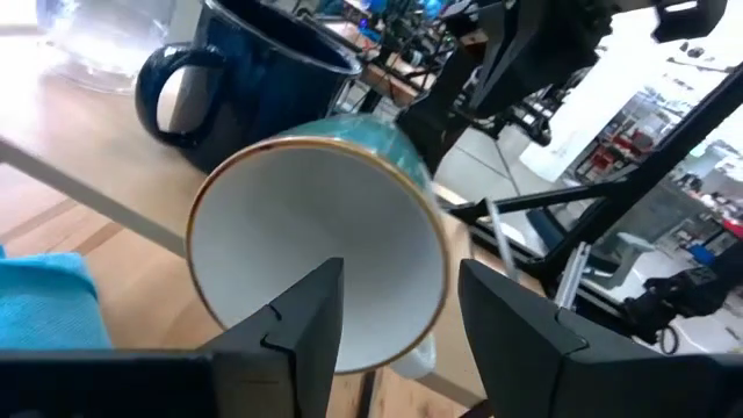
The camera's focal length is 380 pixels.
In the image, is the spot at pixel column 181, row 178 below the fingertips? No.
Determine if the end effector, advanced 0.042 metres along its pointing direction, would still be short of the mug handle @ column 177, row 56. Yes.
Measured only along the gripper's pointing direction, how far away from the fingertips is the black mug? Roughly 0.104 metres.
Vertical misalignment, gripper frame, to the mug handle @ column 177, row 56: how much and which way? 0.064 metres up.
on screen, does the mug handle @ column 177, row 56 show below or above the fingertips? Above.
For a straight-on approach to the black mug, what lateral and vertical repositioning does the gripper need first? 0.064 metres to the left, 0.056 metres up.
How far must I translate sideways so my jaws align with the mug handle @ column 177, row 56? 0.102 metres to the left.
